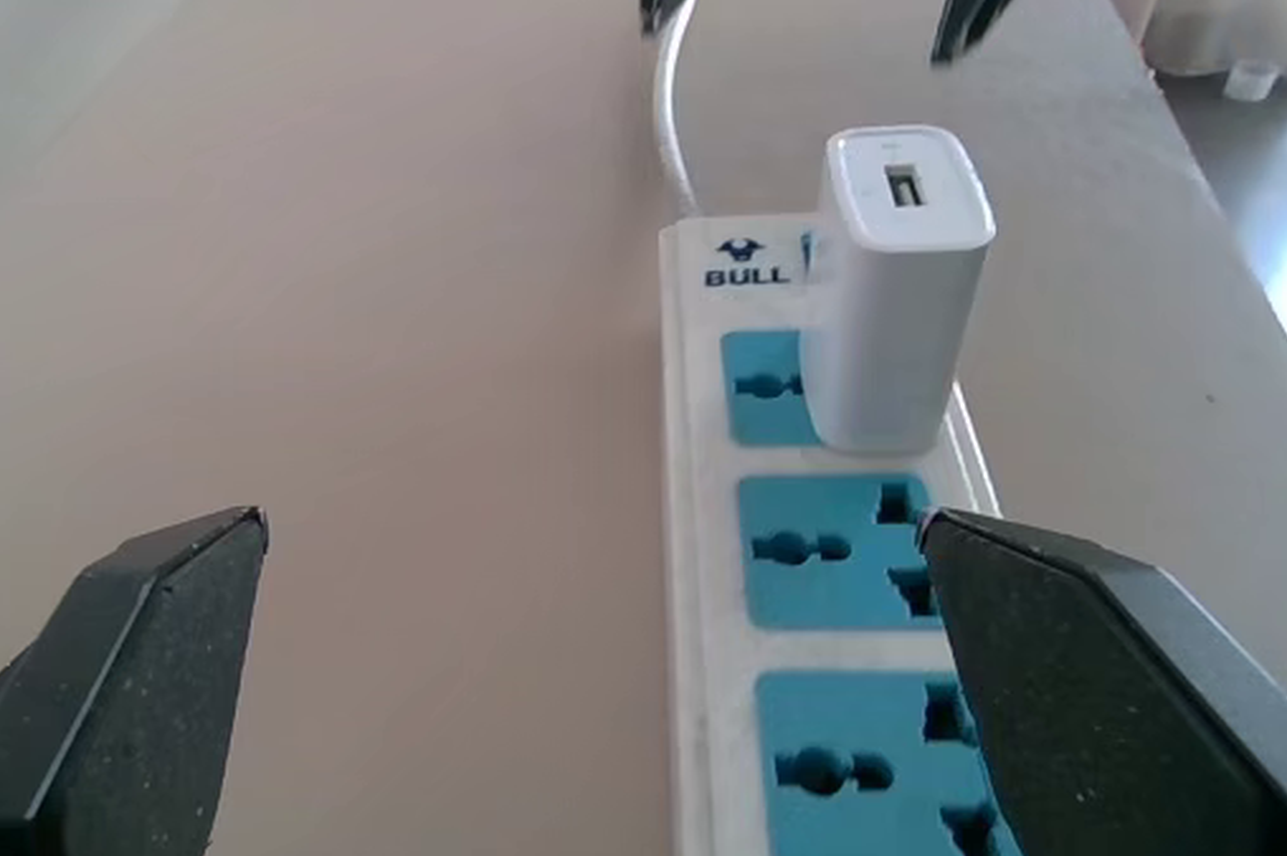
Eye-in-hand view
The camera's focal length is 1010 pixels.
<question>Can you tell how far the white charger is from the camera?</question>
<answer>About 15.7 cm</answer>
<question>Along whichever side is longest, how long is the white charger?</question>
<answer>About 5.6 cm</answer>
